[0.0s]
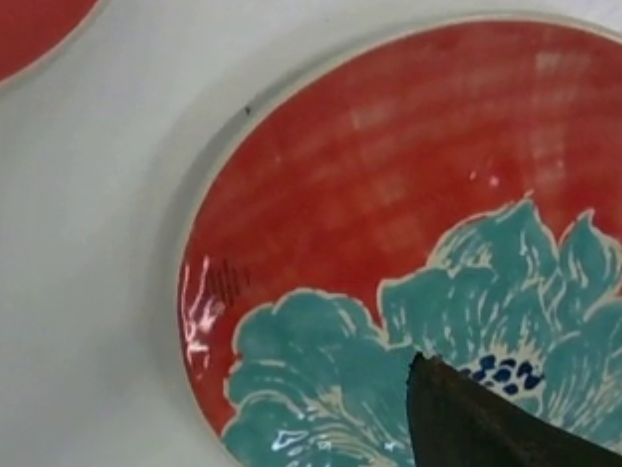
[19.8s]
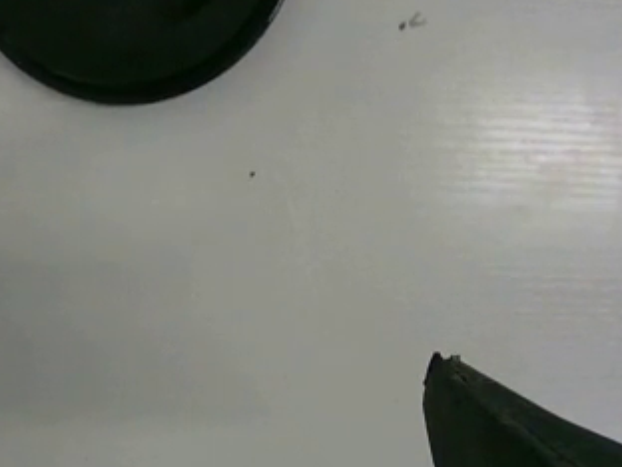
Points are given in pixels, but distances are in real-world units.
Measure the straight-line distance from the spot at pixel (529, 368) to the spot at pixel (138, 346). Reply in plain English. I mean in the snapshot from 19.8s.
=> Close to 18.0 cm.
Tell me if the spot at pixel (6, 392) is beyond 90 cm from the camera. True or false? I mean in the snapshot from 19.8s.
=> false
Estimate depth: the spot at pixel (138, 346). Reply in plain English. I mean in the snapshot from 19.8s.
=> The spot at pixel (138, 346) sits about 36.0 cm away.
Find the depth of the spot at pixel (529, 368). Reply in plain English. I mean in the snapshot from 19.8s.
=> Somewhere near 36.3 cm.
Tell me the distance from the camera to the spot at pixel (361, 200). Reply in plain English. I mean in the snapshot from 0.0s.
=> 29.2 cm from the camera.
